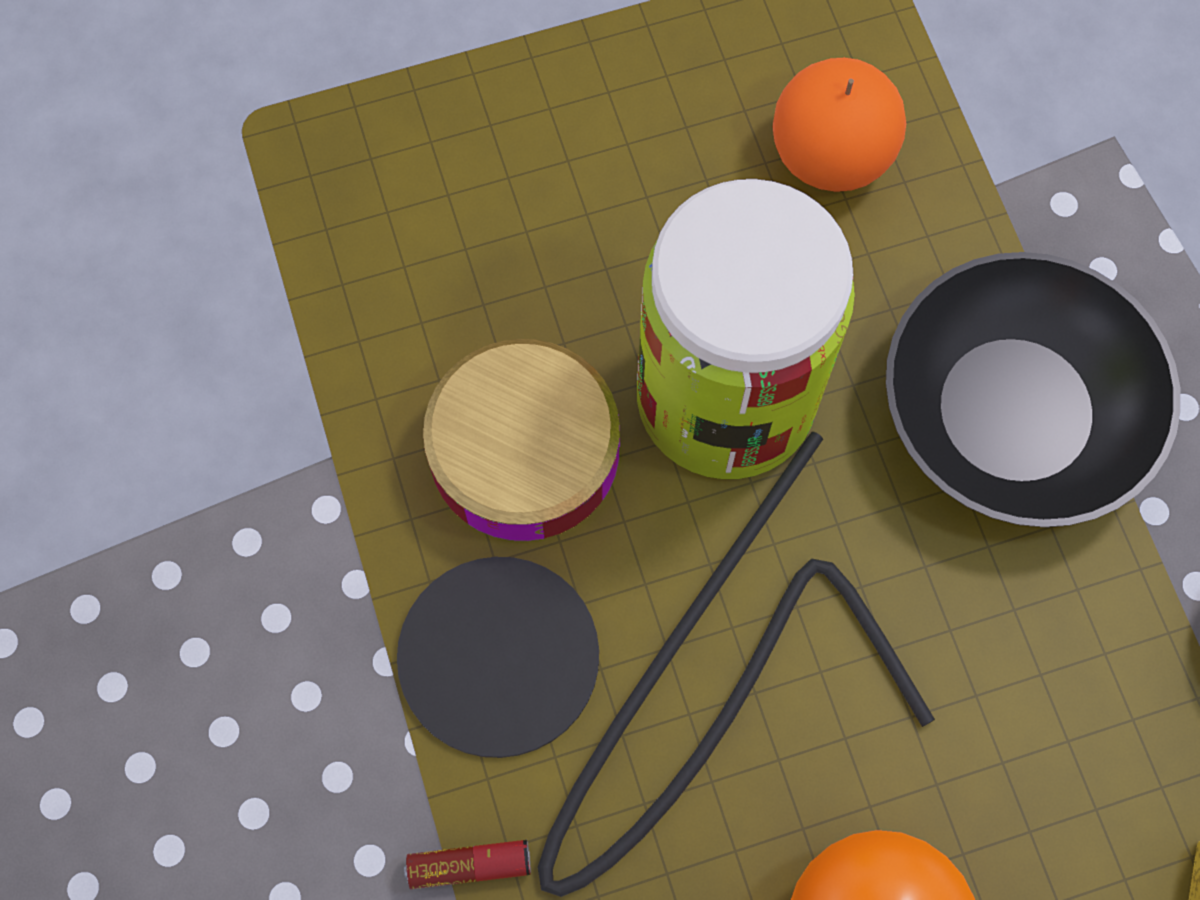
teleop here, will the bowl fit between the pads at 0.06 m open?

no

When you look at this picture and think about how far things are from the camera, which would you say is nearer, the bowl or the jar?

the jar

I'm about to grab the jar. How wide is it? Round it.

0.08 m

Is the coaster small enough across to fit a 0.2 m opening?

yes

